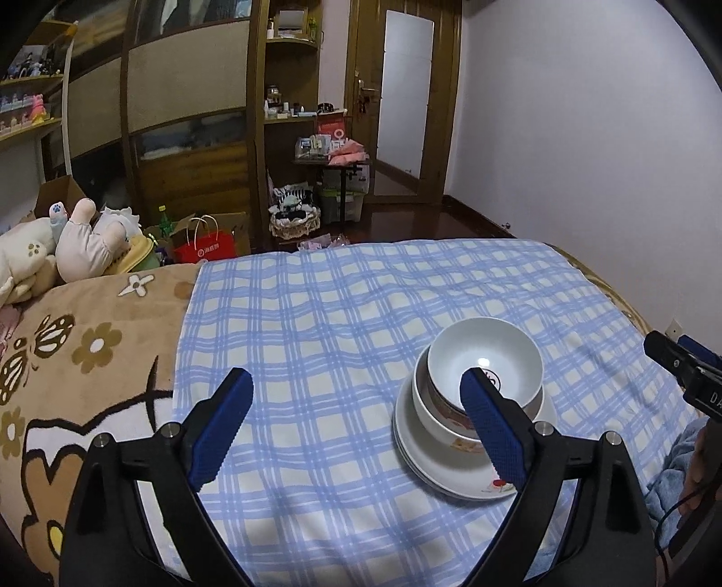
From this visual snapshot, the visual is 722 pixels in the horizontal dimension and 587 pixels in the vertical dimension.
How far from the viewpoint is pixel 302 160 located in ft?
4.01

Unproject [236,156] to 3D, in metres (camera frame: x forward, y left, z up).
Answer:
(1.181, 0.610, 0.691)

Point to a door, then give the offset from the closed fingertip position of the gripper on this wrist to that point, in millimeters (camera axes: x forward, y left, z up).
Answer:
(403, 99), offset (1596, -352, 1519)

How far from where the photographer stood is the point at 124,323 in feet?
1.18

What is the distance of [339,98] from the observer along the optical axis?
5.169 ft

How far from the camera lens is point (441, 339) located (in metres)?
0.27

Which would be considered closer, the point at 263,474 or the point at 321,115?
the point at 263,474

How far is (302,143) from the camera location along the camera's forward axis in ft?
4.21

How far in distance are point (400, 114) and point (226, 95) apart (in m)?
1.36

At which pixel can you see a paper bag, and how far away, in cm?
(205, 246), 92.0 cm

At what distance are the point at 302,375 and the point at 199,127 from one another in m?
1.42

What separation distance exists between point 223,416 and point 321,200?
5.567ft

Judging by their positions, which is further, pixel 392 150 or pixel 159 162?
pixel 392 150

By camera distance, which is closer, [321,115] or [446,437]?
[446,437]

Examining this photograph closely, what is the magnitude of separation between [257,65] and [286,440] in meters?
1.40

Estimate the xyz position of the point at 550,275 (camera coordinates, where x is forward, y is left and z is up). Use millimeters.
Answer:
(519, -437, 43)

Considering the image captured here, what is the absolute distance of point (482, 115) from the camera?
5.359 feet

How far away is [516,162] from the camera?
1.48 metres

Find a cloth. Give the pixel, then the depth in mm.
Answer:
(315, 316), 415 mm

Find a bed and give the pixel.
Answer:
(90, 342)

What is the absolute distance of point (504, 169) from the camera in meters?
1.59
